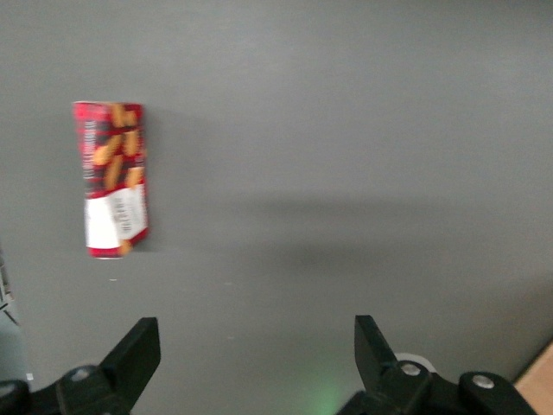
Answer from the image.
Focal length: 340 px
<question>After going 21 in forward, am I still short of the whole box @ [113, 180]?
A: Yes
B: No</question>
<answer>B</answer>
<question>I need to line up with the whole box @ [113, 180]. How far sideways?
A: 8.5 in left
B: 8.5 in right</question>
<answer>A</answer>
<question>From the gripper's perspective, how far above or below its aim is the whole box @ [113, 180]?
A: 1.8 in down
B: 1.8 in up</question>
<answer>B</answer>
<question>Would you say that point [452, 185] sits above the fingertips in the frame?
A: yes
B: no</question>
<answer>A</answer>
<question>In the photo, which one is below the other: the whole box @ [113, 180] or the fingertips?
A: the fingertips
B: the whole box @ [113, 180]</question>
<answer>A</answer>
